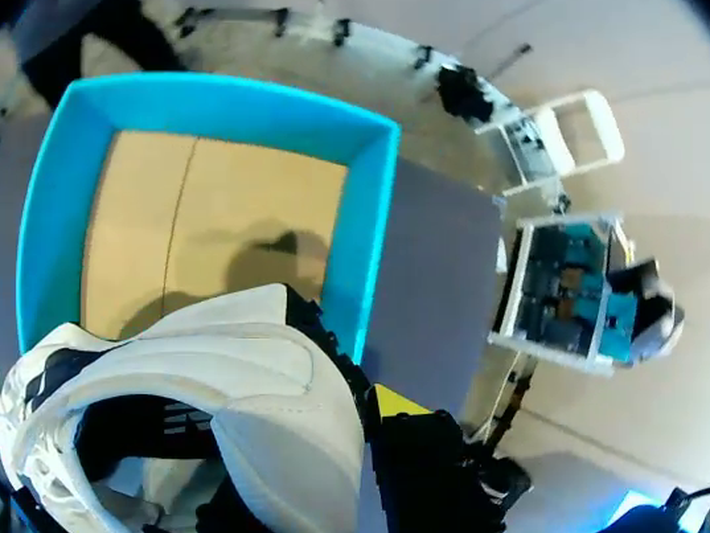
(1) distance from camera to the point at column 202, row 184? Roughly is fine.
Solution: roughly 12 inches
(2) distance from camera to the point at column 439, row 52? Roughly is fine.
Solution: roughly 49 inches
(3) distance from camera to the point at column 513, row 316? Roughly is fine.
Solution: roughly 56 inches
(4) distance from camera to the point at column 287, row 53? Roughly is fine.
Solution: roughly 42 inches
(5) distance from camera to the point at column 291, row 169? Roughly is fine.
Solution: roughly 14 inches
(6) distance from camera to the point at column 443, row 220? Roughly is fine.
Solution: roughly 17 inches
(7) How far into the scene is the point at column 554, row 255, counting from the camera? Roughly is fine.
Solution: roughly 50 inches
